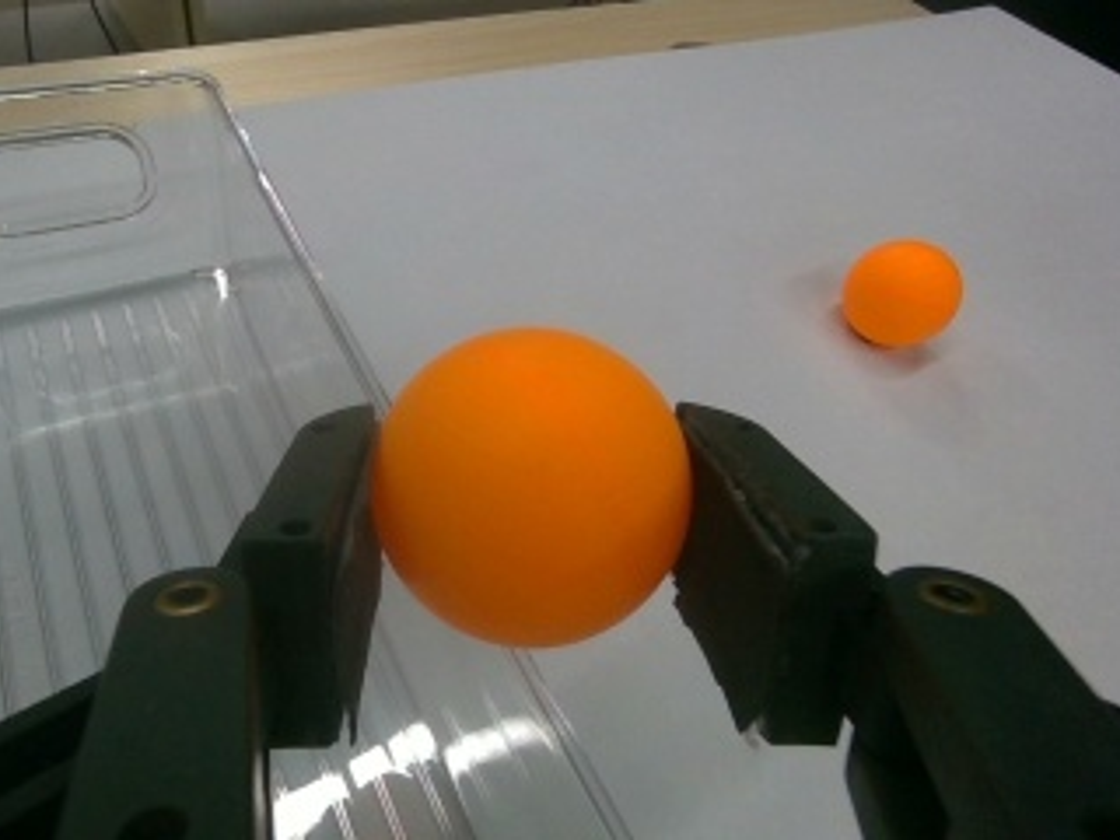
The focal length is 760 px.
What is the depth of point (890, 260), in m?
0.28
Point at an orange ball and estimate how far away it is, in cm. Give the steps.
Location: (901, 288)
Edge pixels: (903, 243), (903, 344)
Size in the image = 344 − 243 = 101 px
Actual size ≈ 3.7 cm
Depth = focal length × actual size ÷ size in the image = 760 × 3.7 ÷ 101 = 27.8 cm
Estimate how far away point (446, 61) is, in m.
0.44
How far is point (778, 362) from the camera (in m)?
0.28
